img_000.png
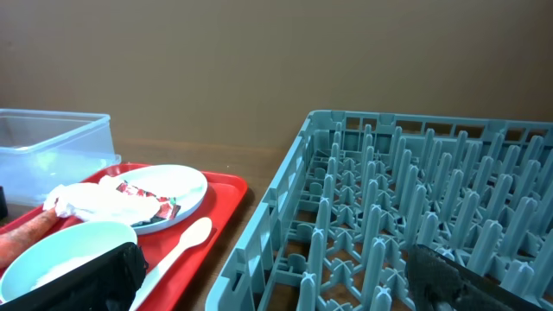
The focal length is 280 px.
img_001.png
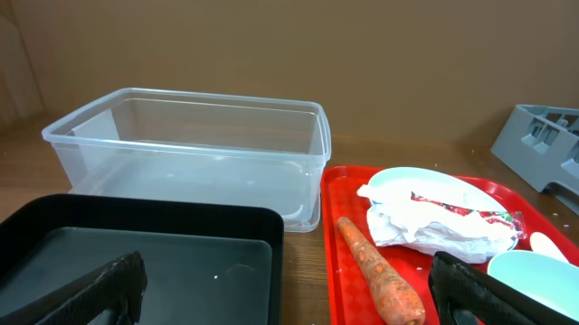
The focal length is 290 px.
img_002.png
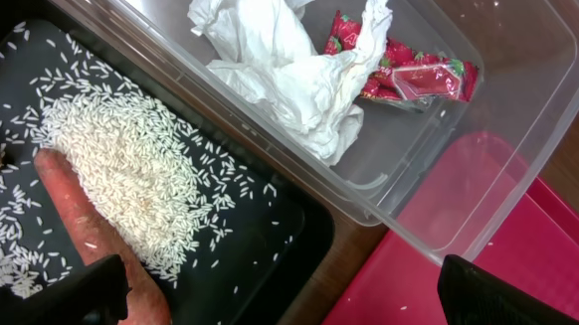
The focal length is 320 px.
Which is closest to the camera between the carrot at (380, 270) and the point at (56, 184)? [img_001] The carrot at (380, 270).
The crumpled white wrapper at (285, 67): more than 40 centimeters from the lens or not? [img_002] No.
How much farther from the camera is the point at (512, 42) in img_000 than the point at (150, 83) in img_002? 23.1 centimeters.
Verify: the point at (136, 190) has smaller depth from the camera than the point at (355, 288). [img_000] No.
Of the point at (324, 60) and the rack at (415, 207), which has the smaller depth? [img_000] The rack at (415, 207).
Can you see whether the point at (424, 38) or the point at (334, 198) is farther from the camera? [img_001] The point at (424, 38).
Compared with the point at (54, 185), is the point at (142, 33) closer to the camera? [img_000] No.
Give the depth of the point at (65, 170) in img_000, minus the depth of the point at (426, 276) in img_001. 18.5 centimeters.
